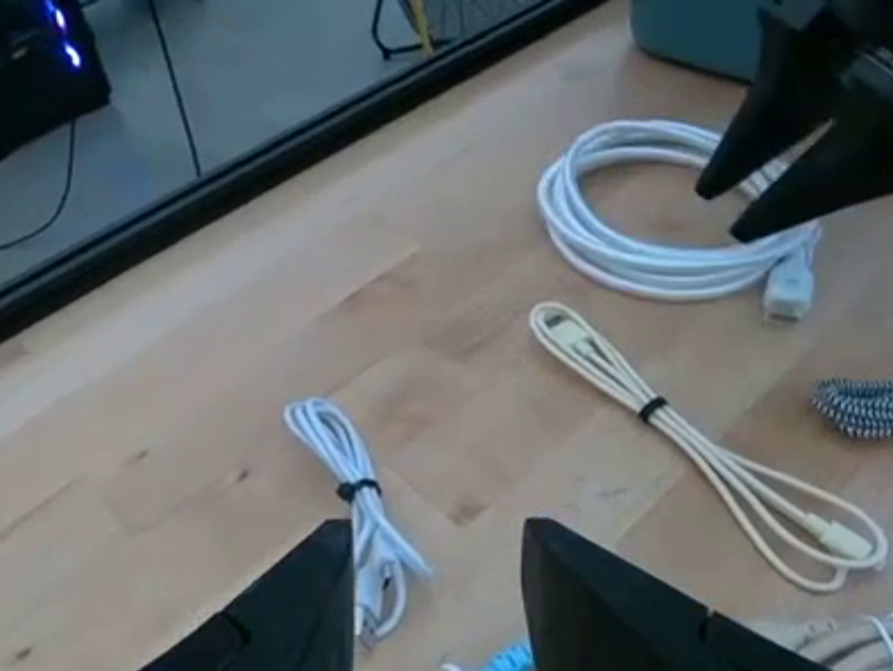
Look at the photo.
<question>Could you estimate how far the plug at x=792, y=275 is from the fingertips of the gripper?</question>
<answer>32.7 cm</answer>
